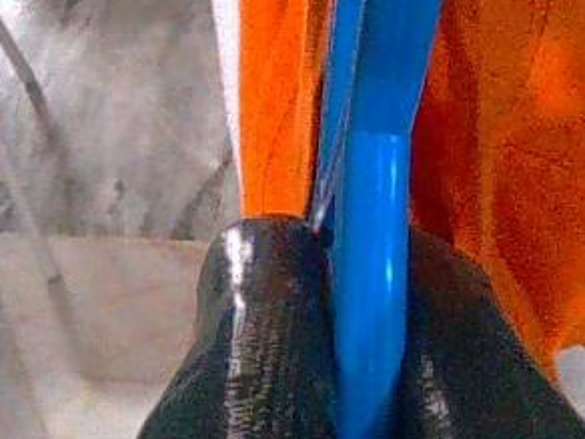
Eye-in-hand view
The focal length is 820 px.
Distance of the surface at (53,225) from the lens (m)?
1.118 m.

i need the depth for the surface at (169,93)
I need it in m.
1.264 m.

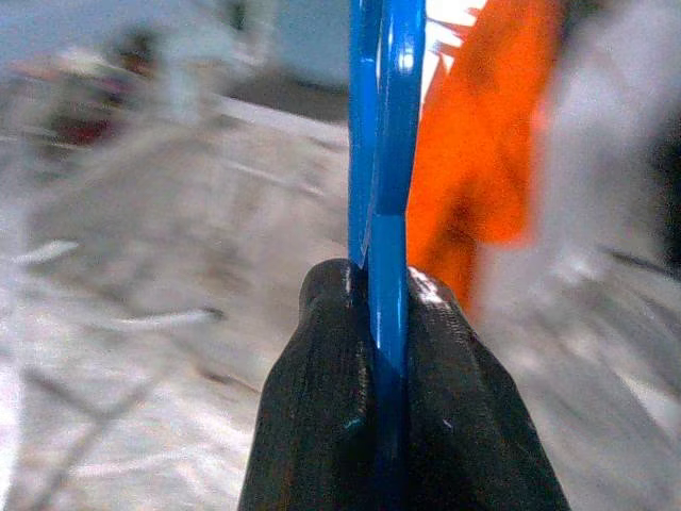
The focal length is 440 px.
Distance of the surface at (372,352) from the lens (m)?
0.067 m.

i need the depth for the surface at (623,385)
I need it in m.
0.976 m.

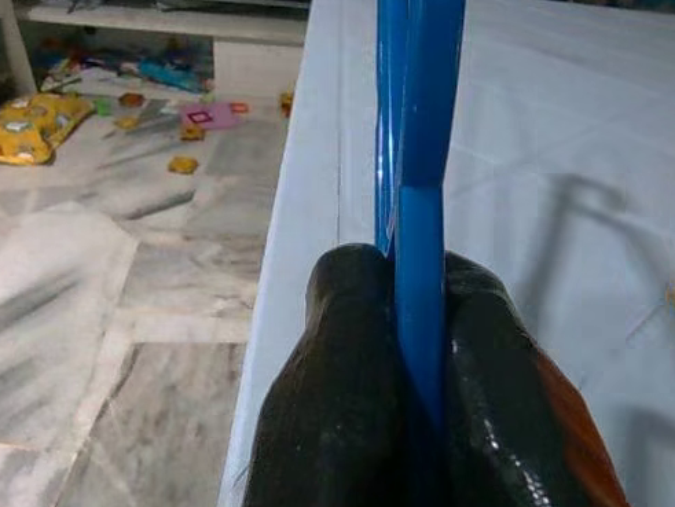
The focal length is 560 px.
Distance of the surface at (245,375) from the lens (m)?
0.168 m.

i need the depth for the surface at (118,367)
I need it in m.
1.055 m.

